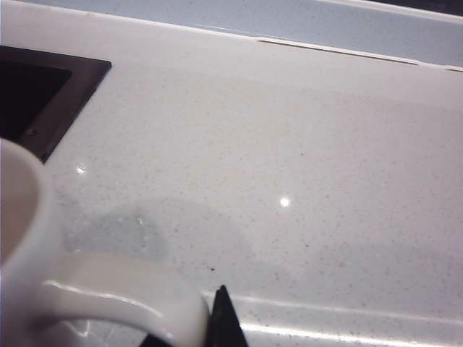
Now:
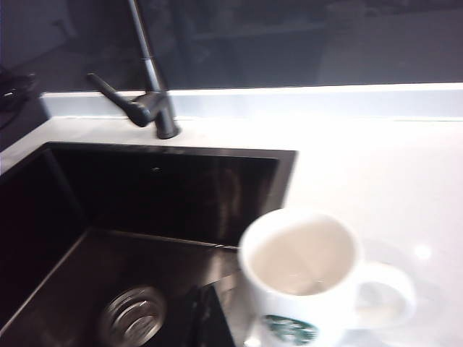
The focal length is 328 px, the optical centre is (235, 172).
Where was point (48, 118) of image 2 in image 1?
out of view
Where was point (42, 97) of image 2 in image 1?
out of view
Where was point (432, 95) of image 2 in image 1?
[320, 15]
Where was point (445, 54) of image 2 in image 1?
out of view
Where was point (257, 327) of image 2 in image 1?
out of view
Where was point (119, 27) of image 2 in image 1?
out of view
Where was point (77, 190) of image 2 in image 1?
out of view
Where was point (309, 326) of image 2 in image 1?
out of view
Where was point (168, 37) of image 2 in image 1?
out of view
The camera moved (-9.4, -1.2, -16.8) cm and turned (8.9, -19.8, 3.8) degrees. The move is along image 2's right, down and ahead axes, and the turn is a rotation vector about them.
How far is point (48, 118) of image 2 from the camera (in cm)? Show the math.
Same point in image 1: out of view, so can't triangulate
Estimated depth ≈ 76.9 cm
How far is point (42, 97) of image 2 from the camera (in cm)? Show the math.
Same point in image 1: out of view, so can't triangulate
Estimated depth ≈ 73.0 cm
